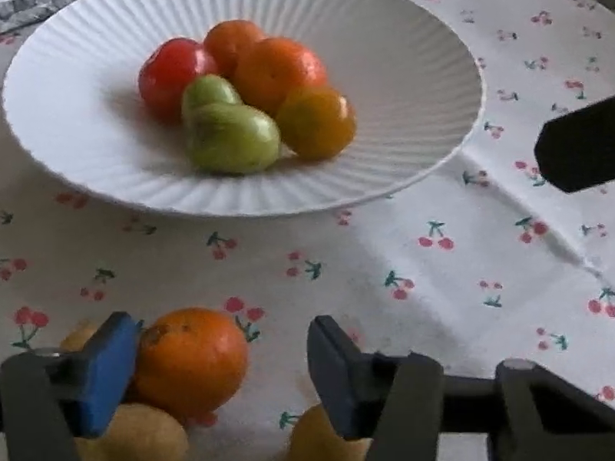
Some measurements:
Q: For my lab report, what is the width of the green oval fruit seen at (232, 139)? [centimetres] Digits only.
A: 3.4
